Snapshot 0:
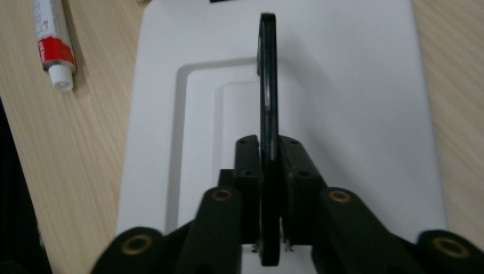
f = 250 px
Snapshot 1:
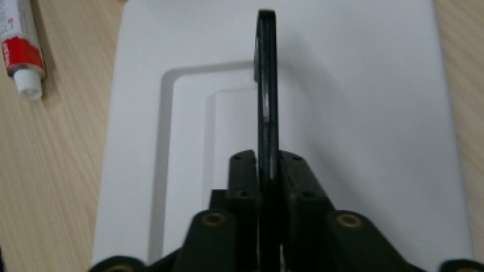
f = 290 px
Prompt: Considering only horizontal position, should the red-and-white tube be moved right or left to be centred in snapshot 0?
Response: right

